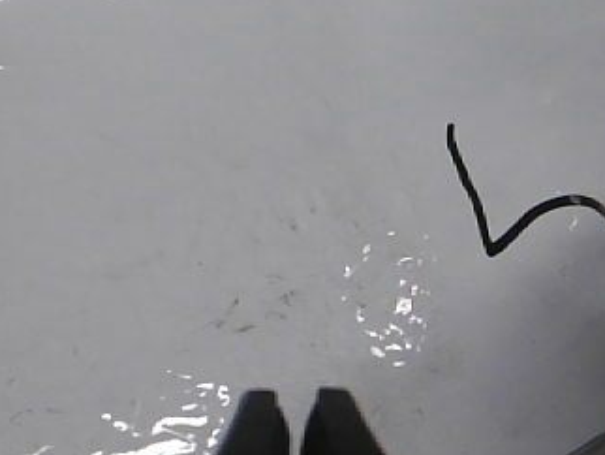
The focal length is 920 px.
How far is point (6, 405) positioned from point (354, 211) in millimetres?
120

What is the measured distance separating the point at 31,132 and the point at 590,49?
0.223 meters

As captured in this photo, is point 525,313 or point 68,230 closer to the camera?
point 68,230

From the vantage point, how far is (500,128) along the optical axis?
0.332 meters

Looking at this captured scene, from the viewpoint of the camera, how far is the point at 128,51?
10.60 inches

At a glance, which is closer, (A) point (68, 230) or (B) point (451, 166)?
(A) point (68, 230)

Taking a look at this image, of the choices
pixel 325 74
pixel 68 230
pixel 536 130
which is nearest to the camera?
pixel 68 230

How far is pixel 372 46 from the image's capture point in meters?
0.313

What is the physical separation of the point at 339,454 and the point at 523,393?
229 millimetres

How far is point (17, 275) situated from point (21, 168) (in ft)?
0.095

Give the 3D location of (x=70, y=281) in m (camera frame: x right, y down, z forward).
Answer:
(-0.062, 0.014, 0.247)

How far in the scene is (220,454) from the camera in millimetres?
94

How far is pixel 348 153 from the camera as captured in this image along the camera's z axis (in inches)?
11.75

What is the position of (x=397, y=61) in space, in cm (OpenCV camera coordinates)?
(3.3, -5.7, 31.6)

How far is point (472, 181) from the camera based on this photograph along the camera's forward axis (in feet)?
1.052

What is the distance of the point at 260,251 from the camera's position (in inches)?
10.87

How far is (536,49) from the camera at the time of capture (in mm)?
349

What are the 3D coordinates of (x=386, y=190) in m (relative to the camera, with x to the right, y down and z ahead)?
(0.027, -0.012, 0.302)

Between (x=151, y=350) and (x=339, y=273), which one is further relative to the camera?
(x=339, y=273)

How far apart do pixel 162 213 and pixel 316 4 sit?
9.3cm

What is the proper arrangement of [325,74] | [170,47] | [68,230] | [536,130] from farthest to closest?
1. [536,130]
2. [325,74]
3. [170,47]
4. [68,230]

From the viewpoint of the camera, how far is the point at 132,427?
247mm
